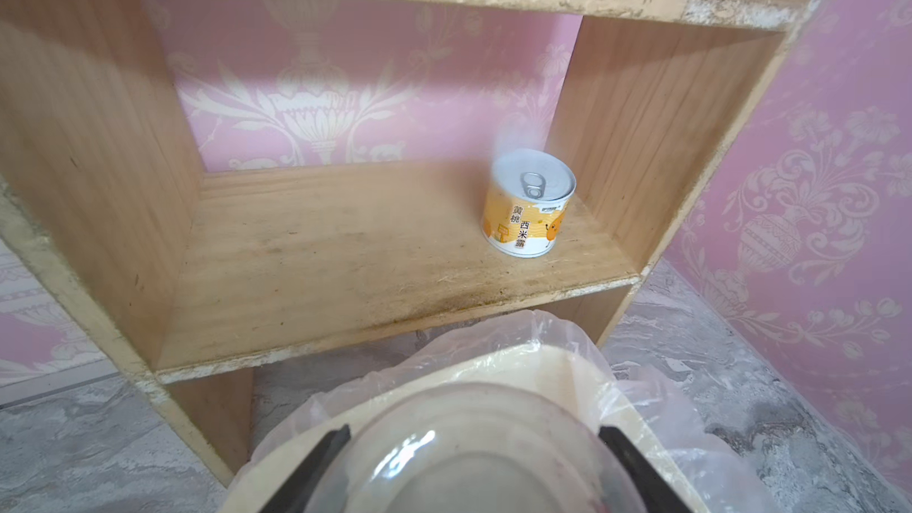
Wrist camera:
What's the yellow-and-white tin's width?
2.7 inches.
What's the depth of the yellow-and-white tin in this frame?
12.2 inches.
